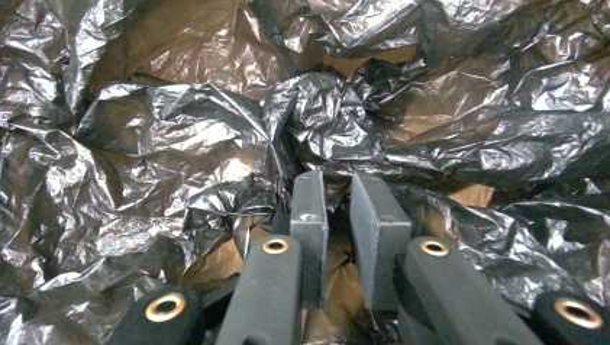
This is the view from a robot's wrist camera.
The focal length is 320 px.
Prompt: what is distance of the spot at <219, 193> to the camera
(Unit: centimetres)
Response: roughly 11.0 cm

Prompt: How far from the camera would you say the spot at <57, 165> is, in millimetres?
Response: roughly 129 mm

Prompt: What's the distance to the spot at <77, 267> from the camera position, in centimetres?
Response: roughly 11.9 cm

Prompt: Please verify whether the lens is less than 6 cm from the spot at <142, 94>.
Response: no

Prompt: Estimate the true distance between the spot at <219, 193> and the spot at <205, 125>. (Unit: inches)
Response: roughly 1.0 in

